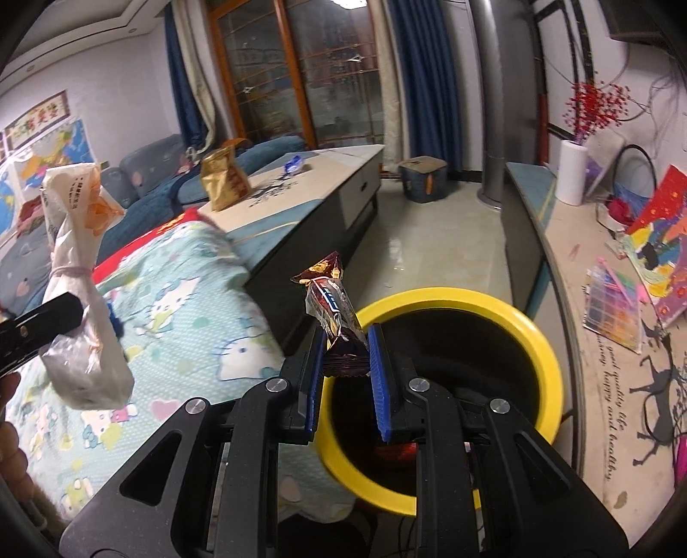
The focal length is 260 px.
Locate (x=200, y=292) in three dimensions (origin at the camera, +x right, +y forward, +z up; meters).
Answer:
(-0.191, 0.317, -0.026)

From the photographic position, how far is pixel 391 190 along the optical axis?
185.9 centimetres

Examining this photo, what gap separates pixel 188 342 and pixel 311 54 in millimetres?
2522

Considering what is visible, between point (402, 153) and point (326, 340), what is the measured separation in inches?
77.58

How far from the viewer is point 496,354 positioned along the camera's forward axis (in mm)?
293

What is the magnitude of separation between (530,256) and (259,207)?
0.915 meters

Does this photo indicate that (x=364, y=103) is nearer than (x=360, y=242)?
No

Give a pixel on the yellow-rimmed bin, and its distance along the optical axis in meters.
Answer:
(543,344), 0.223 meters

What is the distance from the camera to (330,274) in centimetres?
14.3

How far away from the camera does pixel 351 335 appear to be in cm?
11.6

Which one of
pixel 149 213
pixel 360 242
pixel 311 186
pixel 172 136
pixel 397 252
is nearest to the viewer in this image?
pixel 311 186

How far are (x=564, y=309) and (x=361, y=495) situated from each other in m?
0.451

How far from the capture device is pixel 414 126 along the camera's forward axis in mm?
1614

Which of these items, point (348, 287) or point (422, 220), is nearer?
point (348, 287)

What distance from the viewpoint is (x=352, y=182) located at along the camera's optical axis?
3.700ft

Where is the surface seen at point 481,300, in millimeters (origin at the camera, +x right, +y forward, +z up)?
(173, 299, -33)

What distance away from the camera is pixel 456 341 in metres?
0.334

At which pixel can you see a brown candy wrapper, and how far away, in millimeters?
[333,309], 123 millimeters

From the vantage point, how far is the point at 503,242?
46.69 inches
